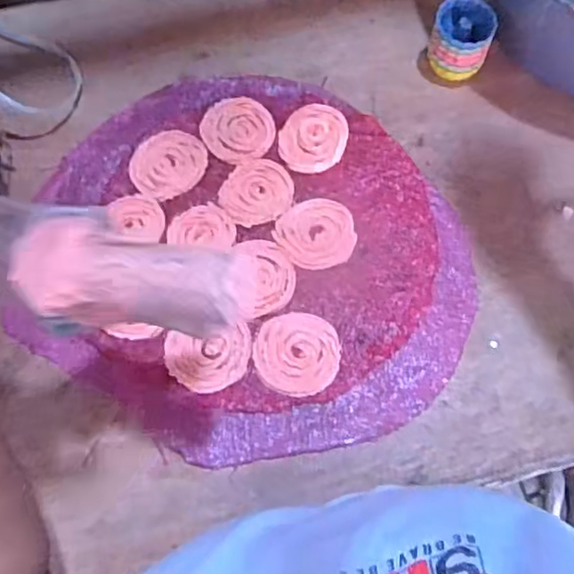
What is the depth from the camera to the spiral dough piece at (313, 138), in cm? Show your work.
Edge pixels: (277, 138), (348, 138)
Real size parallel to the image plane ≈ 7.5 cm
Size in pixels = 348 - 277 = 71 px
Focal length ≈ 640 px
Depth = focal length · real size / size in pixels = 640 · 7.5 / 71 = 67.6 cm
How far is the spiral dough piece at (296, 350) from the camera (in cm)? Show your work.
Edge pixels: (251, 356), (341, 356)
Real size parallel to the image plane ≈ 8.2 cm
Size in pixels = 341 - 251 = 90 px
Depth = focal length · real size / size in pixels = 640 · 8.2 / 90 = 58.3 cm
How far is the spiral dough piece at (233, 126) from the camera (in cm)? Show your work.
Edge pixels: (198, 130), (276, 130)
Real size parallel to the image plane ≈ 8.3 cm
Size in pixels = 276 - 198 = 78 px
Depth = focal length · real size / size in pixels = 640 · 8.3 / 78 = 68.1 cm
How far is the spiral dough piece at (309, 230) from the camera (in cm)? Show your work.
Edge pixels: (271, 234), (356, 234)
Real size parallel to the image plane ≈ 8.5 cm
Size in pixels = 356 - 271 = 85 px
Depth = focal length · real size / size in pixels = 640 · 8.5 / 85 = 64.0 cm
